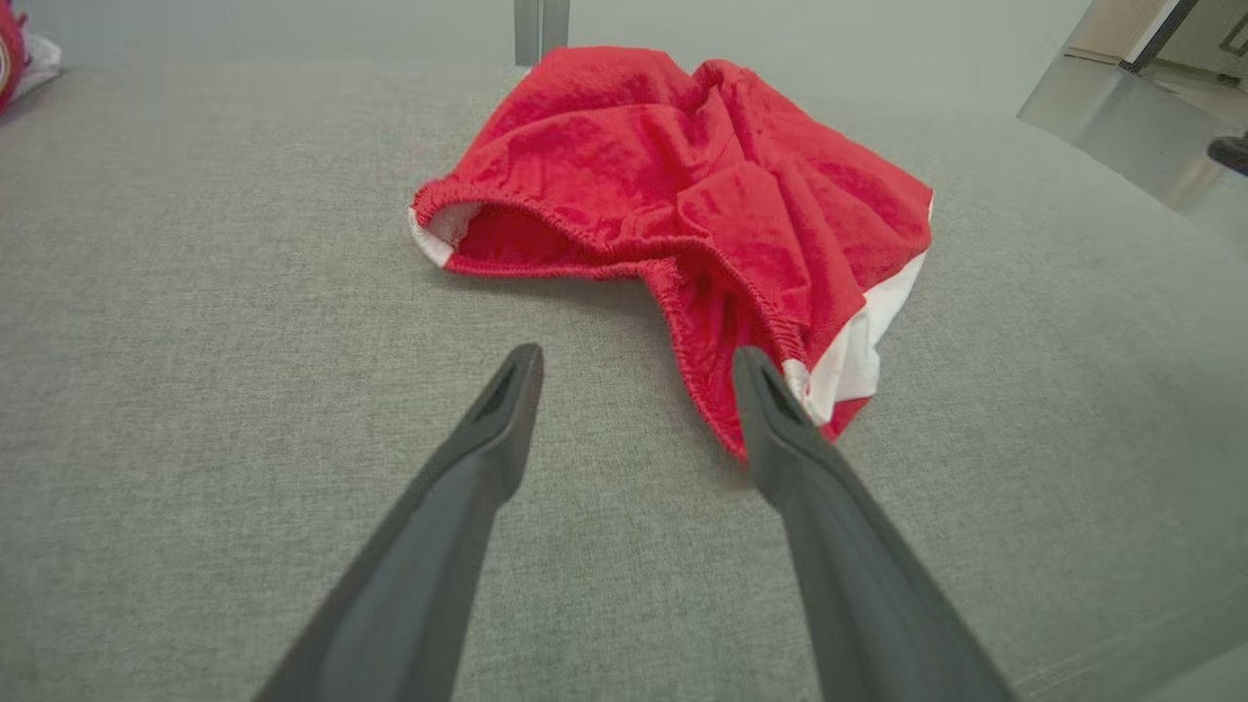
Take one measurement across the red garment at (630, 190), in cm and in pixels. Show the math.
Real size ≈ 20.8 cm
Opposite edges: (499, 107), (874, 346)
Apparent size = √((874 - 499)² + (346 - 107)²) = 445 px
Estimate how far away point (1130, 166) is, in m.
2.085
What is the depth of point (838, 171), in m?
0.277
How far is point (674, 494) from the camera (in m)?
0.169
